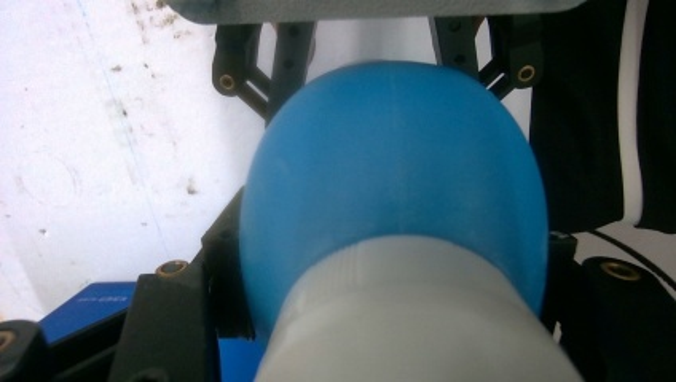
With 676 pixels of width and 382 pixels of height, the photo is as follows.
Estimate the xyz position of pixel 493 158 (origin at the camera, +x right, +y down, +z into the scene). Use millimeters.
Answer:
(36, -8, 80)

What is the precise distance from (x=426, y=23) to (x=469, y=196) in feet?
0.593

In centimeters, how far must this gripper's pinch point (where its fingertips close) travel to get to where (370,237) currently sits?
4.0

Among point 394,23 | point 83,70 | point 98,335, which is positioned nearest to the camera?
point 98,335

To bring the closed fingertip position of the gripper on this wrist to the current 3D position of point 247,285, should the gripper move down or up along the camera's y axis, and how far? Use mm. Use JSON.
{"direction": "down", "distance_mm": 17}

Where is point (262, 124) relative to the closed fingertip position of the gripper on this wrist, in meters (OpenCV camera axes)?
(-0.065, -0.056, 0.140)

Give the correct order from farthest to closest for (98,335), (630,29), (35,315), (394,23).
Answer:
1. (35,315)
2. (630,29)
3. (394,23)
4. (98,335)

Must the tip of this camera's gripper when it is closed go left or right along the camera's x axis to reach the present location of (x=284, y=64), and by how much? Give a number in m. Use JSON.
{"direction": "left", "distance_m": 0.027}

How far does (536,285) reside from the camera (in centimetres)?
8.2

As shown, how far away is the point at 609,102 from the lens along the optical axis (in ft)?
0.986

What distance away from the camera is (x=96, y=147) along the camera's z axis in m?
0.273

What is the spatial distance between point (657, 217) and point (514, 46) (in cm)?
35.5

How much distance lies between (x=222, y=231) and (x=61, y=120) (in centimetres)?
25.9

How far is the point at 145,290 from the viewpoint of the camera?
7.8 cm

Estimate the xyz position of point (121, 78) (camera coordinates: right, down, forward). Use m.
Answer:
(-0.158, -0.083, 0.251)

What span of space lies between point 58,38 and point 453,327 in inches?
12.56

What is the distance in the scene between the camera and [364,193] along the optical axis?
0.076 m

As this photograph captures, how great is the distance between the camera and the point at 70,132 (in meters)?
0.271

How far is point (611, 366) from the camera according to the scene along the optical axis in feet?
0.216

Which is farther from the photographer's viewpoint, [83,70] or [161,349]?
[83,70]

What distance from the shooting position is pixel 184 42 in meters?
0.237

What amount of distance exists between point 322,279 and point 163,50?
0.794 ft

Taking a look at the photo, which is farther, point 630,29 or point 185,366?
point 630,29

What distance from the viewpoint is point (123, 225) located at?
0.974 ft

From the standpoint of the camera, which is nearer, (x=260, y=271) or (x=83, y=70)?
(x=260, y=271)

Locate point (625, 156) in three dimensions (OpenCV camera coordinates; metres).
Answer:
(0.262, -0.032, 0.313)

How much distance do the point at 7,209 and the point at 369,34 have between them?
1.125 feet
